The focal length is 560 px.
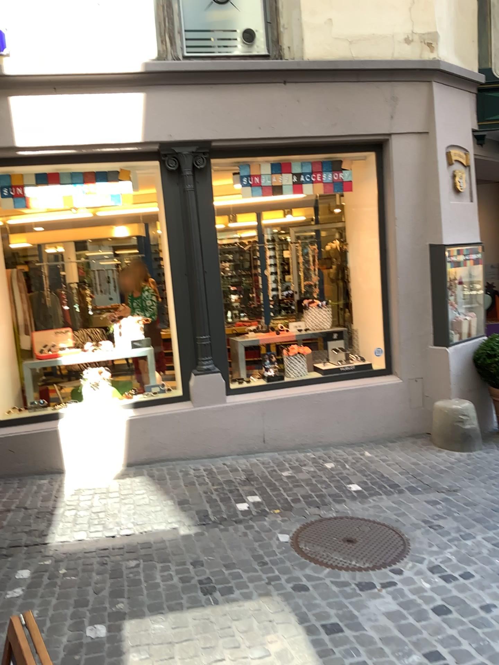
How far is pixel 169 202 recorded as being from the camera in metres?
4.83

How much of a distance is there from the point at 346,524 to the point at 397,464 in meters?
1.25

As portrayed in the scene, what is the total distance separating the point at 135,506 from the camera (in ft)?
13.4

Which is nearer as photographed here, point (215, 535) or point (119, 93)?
point (215, 535)

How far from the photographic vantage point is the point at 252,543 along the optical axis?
3.46 meters

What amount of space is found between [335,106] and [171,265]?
2044mm

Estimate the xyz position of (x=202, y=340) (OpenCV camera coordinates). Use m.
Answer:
(-0.43, 0.09, 4.99)

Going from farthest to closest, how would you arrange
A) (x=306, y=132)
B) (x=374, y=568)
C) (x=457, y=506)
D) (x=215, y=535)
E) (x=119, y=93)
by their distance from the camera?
(x=306, y=132) > (x=119, y=93) > (x=457, y=506) > (x=215, y=535) > (x=374, y=568)

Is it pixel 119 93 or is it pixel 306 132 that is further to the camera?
pixel 306 132

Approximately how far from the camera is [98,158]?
465cm

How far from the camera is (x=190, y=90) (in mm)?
4645

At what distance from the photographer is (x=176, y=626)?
2.61 m

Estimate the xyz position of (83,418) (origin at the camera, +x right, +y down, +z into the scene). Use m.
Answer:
(-1.45, 0.76, 4.81)

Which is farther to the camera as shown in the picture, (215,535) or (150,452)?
(150,452)

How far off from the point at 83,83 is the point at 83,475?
321 centimetres

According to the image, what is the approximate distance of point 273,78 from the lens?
4789 mm

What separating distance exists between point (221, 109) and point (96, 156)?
1.12 m

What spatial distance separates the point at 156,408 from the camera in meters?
4.92

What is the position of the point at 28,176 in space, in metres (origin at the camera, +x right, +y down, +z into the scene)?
(-1.83, -1.27, 4.57)

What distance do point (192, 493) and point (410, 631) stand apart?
212 centimetres

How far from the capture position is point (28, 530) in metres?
3.73

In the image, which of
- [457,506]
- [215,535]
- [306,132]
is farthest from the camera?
[306,132]

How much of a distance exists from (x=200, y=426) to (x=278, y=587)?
2195 millimetres
